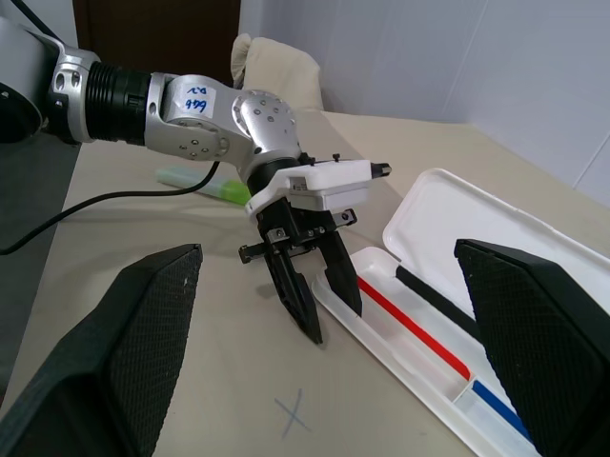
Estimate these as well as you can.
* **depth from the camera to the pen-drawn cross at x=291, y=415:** 23 centimetres.
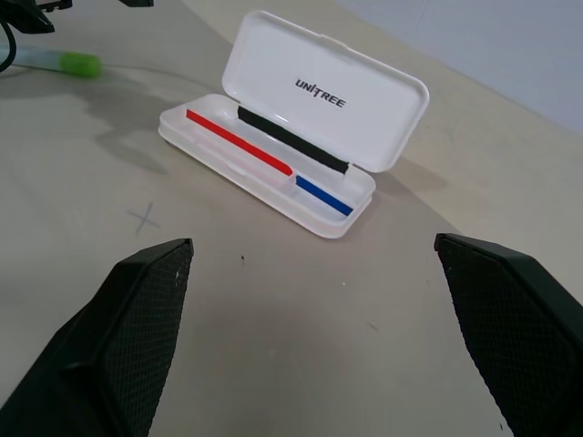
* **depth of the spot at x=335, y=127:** 32 centimetres.
